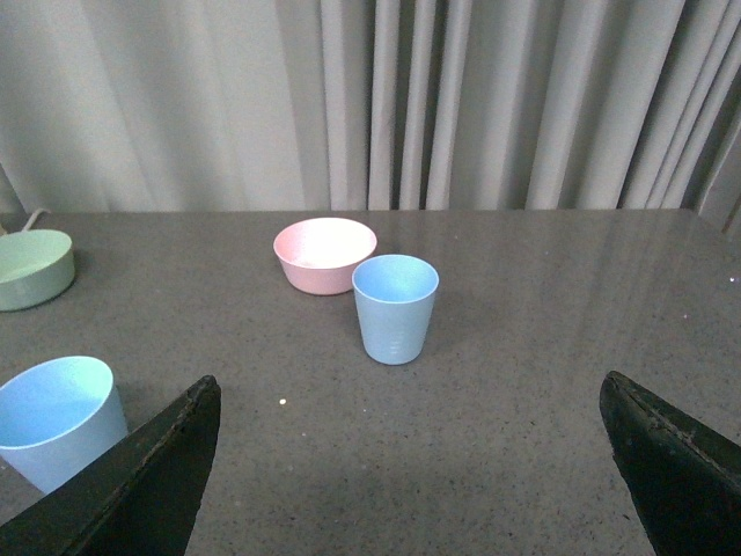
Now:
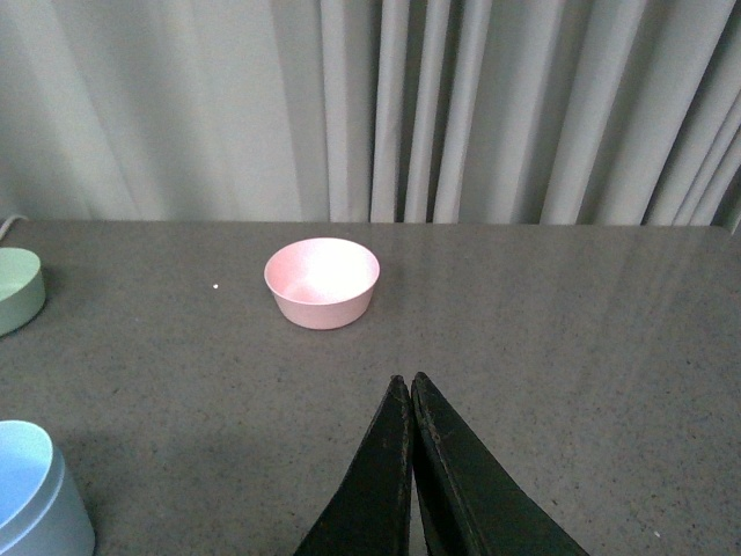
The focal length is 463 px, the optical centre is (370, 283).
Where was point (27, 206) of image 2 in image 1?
[51, 201]
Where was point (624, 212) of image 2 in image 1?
[600, 198]
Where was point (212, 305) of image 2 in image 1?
[226, 277]
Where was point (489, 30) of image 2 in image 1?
[470, 32]
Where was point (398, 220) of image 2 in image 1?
[394, 208]
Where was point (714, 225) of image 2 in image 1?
[683, 207]
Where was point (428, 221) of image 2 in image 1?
[421, 208]
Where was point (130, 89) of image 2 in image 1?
[150, 90]
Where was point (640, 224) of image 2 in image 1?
[616, 208]
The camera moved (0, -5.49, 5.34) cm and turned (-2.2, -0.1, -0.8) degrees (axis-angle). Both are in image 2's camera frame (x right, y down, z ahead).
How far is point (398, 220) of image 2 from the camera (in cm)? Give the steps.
Match in image 1: (394, 208)
Lens distortion: small
Corrected for the turn = (394, 208) rotated by (2.2, 0.1, 0.8) degrees = (396, 190)
Parallax in y = 190 - 220 = -30 px
Pixels from centre = 190 - 283 = -93 px
Depth = (focal length × move down - pixels from centre × move ahead) / parallax = (463 × (-5.49) - (-93) × 5.34) / (-30) = (-2541.87 - (-496.62)) / (-30) = -2045.25 / (-30) = 68.2 cm
